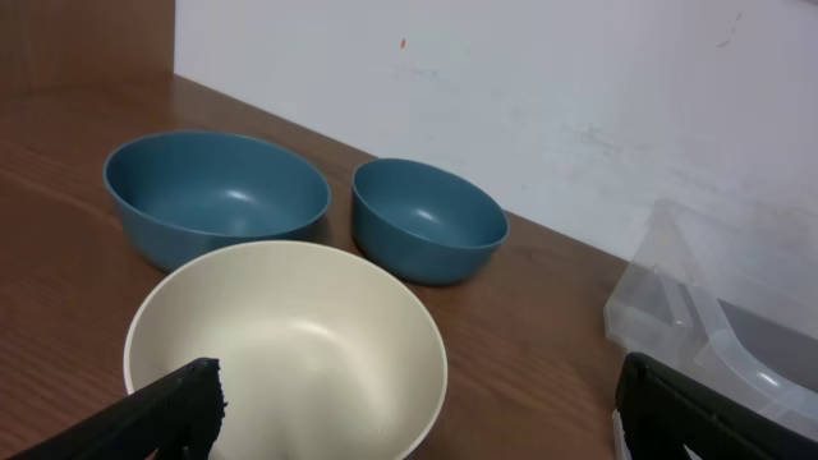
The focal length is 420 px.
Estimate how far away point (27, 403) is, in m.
0.218
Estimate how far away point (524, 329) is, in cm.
39.8
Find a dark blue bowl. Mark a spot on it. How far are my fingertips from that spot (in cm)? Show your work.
Where the fingertips would meet: pixel (407, 377), depth ~ 9.5 cm
Dark blue bowl: pixel (214, 191), depth ~ 40.3 cm
Forward = object depth - fingertip depth = 40.3 - 9.5 = 30.8 cm
Right of the fingertips ~ -19.2 cm
Down from the fingertips ~ -7.3 cm
Distance = sqrt(forward**2 + right**2 + down**2) = sqrt(30.8**2 + (-19.2)**2 + (-7.3)**2) = 37.0 cm
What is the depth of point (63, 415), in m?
0.218
